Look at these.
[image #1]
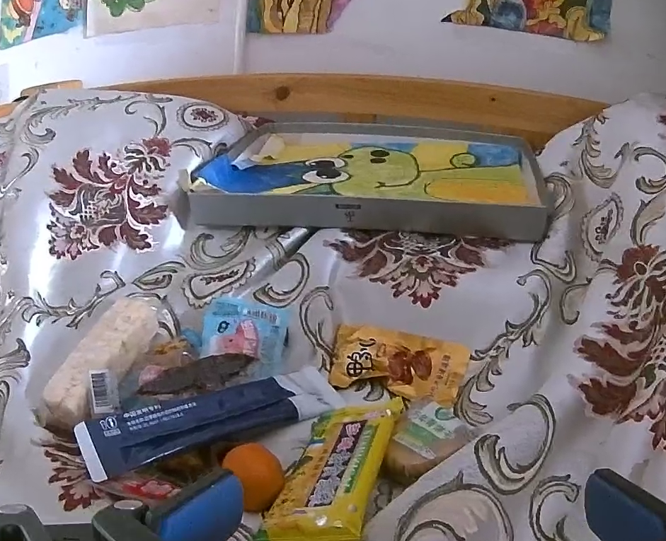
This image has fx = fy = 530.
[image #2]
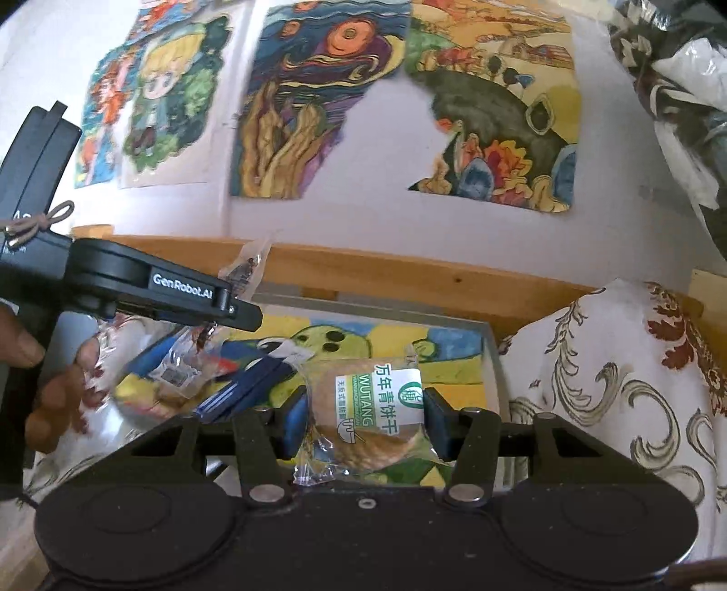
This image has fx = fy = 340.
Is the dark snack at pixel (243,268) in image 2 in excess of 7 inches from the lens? Yes.
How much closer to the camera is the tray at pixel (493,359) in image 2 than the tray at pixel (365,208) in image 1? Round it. 6 inches.
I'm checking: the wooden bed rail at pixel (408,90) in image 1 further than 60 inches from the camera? No.
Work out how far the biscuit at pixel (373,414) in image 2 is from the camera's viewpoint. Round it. 5 inches.
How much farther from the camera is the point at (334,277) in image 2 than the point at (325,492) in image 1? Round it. 8 inches.
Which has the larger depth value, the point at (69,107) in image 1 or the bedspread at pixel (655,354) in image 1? The point at (69,107) in image 1.
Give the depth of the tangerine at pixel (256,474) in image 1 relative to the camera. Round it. 10 inches.
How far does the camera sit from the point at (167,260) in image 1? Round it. 21 inches.
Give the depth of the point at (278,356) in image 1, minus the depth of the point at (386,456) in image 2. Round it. 11 inches.
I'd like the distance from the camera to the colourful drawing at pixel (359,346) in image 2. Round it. 16 inches.
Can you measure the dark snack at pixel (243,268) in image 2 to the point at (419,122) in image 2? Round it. 14 inches.
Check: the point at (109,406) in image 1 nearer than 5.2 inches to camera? No.
